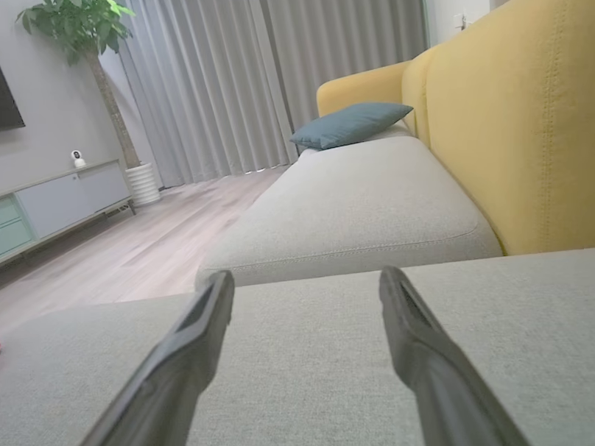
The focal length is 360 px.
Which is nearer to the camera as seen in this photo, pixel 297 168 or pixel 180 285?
pixel 297 168

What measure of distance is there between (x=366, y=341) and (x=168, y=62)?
13.675ft

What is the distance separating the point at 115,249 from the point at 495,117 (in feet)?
7.258

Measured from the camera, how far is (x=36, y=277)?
2073 millimetres

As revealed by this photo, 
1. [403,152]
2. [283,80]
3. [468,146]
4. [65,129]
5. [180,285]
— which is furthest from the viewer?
[283,80]

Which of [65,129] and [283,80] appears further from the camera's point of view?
[283,80]

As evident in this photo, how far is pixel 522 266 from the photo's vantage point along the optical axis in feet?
1.201

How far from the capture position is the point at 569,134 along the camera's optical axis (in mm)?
438

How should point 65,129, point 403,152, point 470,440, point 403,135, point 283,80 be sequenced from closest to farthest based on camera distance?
point 470,440, point 403,152, point 403,135, point 65,129, point 283,80

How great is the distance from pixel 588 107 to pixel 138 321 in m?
0.592

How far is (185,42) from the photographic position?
3.727 m

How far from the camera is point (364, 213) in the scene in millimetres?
669

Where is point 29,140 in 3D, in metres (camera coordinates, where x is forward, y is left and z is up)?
(2.706, 1.974, 0.605)

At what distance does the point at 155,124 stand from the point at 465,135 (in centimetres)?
388.4

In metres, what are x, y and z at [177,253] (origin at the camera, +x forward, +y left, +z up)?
(1.899, 0.626, -0.162)

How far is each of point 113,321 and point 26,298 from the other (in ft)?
5.713

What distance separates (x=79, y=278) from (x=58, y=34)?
2238 mm

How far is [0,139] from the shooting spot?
8.156 ft

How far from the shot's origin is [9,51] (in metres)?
2.682

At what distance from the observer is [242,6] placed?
3.507 metres

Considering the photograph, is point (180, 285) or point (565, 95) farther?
point (180, 285)

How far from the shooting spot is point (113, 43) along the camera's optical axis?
10.191ft

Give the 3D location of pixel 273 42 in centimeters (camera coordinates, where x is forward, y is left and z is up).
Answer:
(357.9, 22.7, 171.2)
